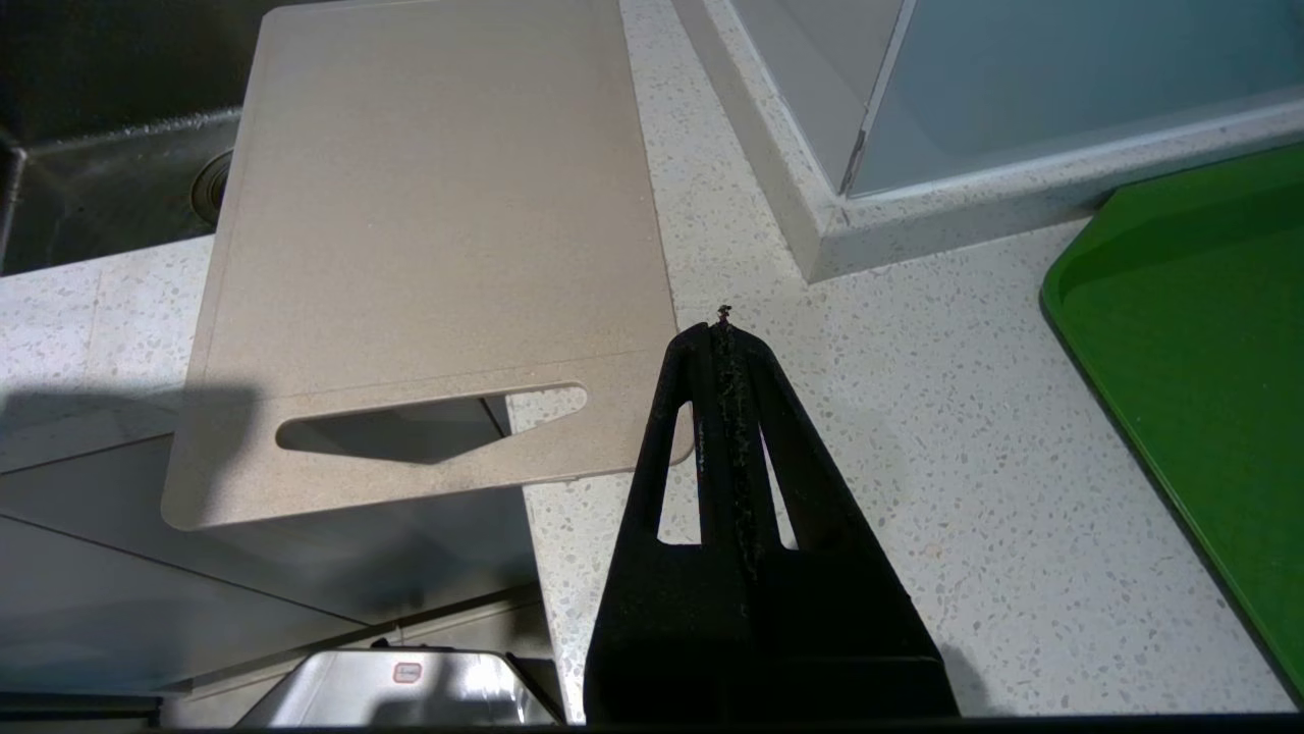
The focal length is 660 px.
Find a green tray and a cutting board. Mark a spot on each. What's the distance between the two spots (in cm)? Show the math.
Green tray: at (1175, 281), depth ≈ 35.1 cm
Cutting board: at (436, 271), depth ≈ 35.7 cm
Difference across the image ≈ 39.8 cm
Depth difference = 35.7 - 35.1 = 0.6 cm
Distance = sqrt(difference across the image^2 + depth difference^2) = sqrt(39.8^2 + 0.6^2) = 39.8 cm
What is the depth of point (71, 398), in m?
0.33
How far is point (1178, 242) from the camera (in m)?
0.35
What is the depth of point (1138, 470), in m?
0.30
